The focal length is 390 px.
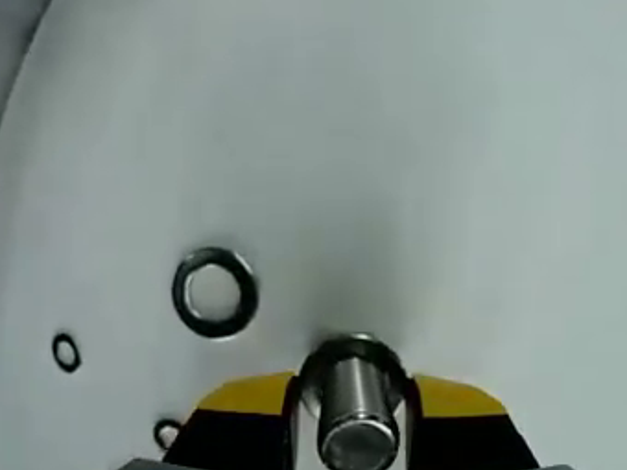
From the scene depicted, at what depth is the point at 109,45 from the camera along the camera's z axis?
6.32 inches

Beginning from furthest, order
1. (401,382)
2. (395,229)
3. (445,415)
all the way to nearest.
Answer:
1. (395,229)
2. (401,382)
3. (445,415)

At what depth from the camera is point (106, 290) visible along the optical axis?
0.502ft

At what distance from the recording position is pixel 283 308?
5.78 inches

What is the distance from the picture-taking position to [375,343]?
13.2 centimetres

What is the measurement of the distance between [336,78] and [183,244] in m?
0.09

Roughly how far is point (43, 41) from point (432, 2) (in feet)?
0.70

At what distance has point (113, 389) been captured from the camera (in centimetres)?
15.0

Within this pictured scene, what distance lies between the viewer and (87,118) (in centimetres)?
15.9

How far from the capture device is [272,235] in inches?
5.85

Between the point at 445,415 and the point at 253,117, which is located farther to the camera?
the point at 253,117

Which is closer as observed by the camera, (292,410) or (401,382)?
(292,410)

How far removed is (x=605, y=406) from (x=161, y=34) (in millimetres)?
275

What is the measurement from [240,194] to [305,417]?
0.09m

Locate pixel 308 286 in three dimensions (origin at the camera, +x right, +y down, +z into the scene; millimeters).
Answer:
(-2, 19, 146)

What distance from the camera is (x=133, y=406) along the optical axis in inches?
5.87

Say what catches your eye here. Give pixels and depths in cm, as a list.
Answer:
- large bolt [358, 424]: 7.9 cm

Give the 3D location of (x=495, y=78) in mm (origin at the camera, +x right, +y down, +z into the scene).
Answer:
(78, -67, 145)
